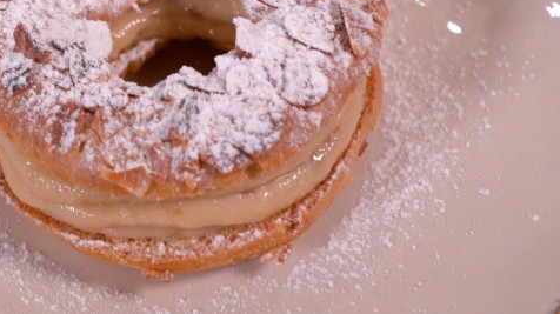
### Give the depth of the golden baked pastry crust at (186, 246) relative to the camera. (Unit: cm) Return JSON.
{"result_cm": 34.4}

